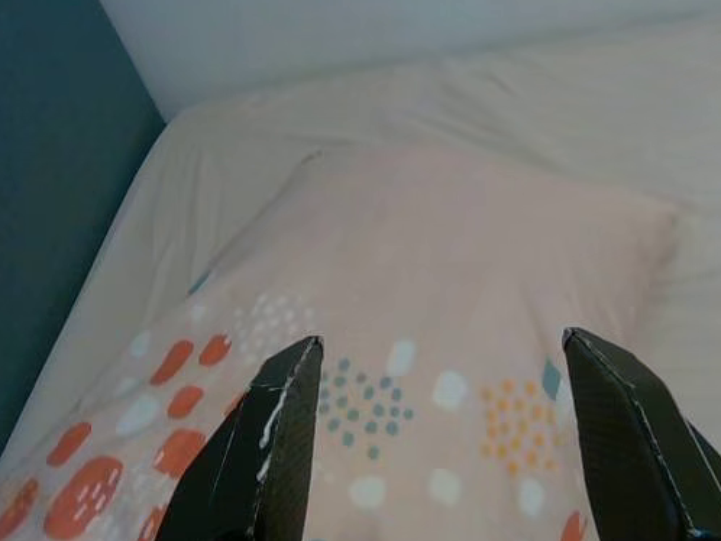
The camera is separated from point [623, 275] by 427mm.
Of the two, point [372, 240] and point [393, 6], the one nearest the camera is point [372, 240].
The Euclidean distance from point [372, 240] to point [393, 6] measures 538mm.
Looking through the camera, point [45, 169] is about 675mm away.
